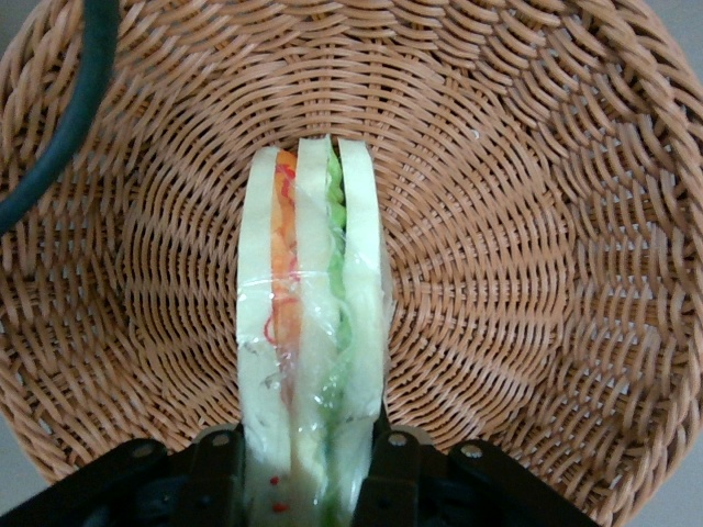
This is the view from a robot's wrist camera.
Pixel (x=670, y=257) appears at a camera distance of 15.5 centimetres.
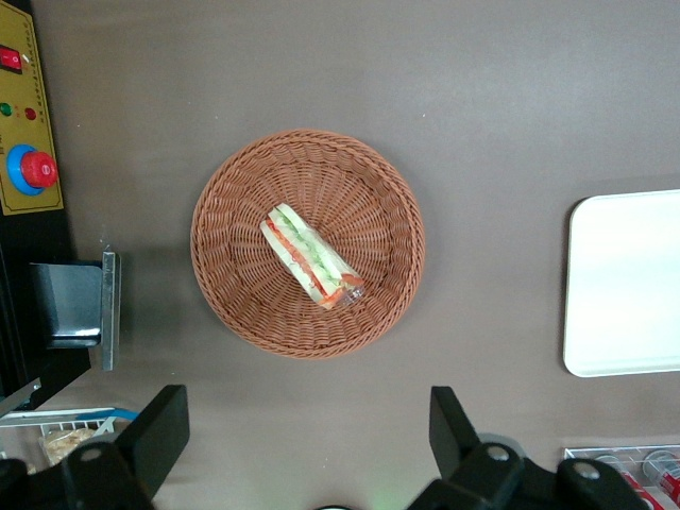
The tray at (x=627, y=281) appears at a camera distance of 57.3 centimetres.
